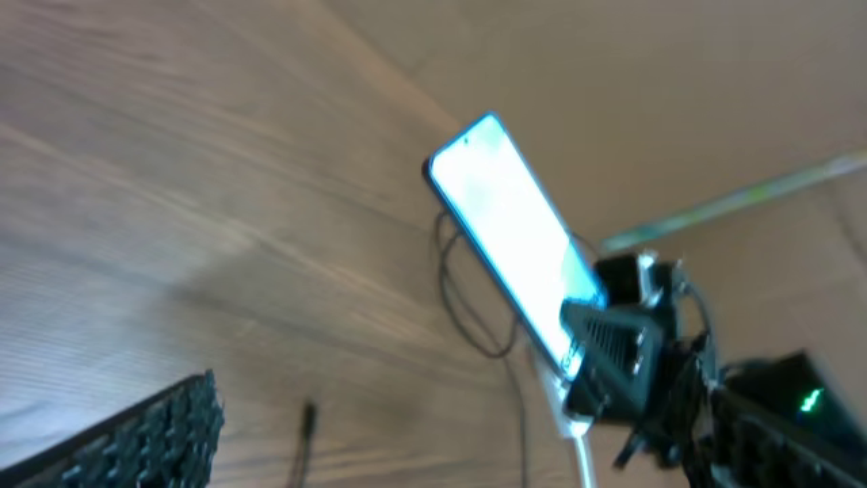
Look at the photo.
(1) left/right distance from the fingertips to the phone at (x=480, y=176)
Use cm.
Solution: Right: 2.6 cm.
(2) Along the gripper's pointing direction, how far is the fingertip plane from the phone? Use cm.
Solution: 17.0 cm.
